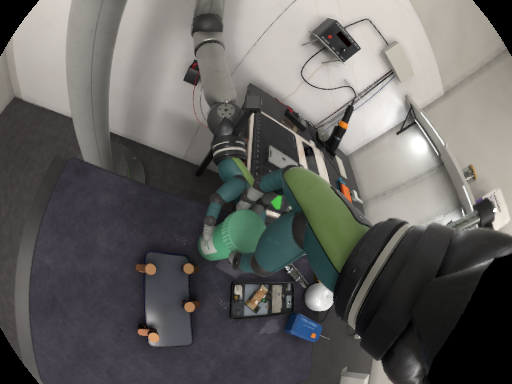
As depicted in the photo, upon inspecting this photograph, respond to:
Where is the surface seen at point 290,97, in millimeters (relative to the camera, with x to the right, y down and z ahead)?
(167, -458, 750)

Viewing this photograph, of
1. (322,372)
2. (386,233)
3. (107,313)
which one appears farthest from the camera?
(322,372)

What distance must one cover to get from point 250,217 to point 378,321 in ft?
0.54

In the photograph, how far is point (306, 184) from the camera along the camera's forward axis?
10.9cm

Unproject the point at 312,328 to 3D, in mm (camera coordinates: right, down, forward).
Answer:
(135, 326, 312)

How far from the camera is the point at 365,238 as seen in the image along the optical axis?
63 millimetres

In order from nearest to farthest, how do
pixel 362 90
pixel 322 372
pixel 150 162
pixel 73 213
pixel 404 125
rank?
pixel 73 213
pixel 322 372
pixel 362 90
pixel 404 125
pixel 150 162

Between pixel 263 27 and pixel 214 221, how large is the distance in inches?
27.99

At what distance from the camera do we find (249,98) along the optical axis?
8.30 inches

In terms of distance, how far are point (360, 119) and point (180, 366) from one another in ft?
3.91

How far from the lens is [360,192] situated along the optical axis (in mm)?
926

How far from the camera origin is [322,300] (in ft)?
1.10

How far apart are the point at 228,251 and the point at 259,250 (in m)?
0.12

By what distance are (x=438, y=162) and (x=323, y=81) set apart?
28.57 inches

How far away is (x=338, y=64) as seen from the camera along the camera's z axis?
56.2cm

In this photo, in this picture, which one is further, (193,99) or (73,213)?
(193,99)

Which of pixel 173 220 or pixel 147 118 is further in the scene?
pixel 147 118

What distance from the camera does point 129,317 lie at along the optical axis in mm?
165

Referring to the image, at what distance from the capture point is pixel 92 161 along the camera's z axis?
49.6 cm

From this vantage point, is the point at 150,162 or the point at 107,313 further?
the point at 150,162

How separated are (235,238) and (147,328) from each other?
200 mm

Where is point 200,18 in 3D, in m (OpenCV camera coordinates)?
(-0.145, -0.453, 0.277)

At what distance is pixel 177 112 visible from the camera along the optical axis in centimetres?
82.2
